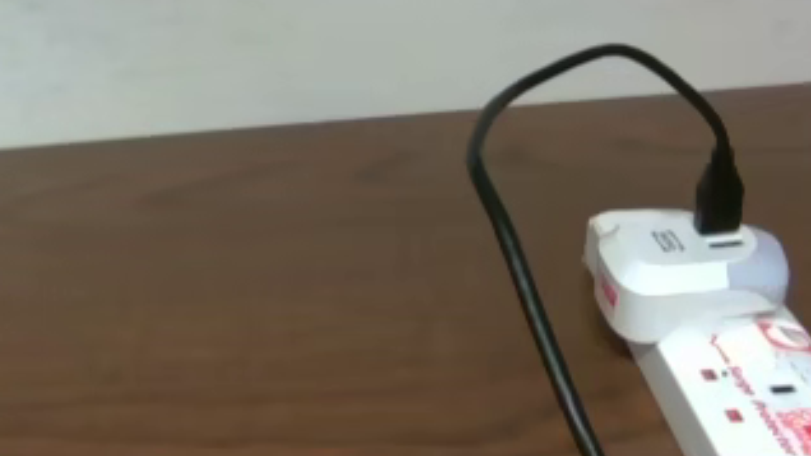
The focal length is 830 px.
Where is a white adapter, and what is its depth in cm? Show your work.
Location: (674, 276)
Edge pixels: (686, 212), (686, 322)
Apparent span = 322 - 212 = 110 px
Actual span ≈ 4.7 cm
Distance = focal length · actual span / apparent span = 830 · 4.7 / 110 = 35.5 cm
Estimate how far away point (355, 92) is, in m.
0.607
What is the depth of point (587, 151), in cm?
52.1
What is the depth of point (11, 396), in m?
0.387
